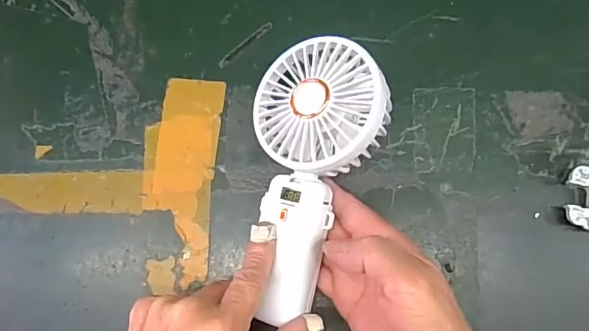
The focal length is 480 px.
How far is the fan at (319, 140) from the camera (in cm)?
30.5
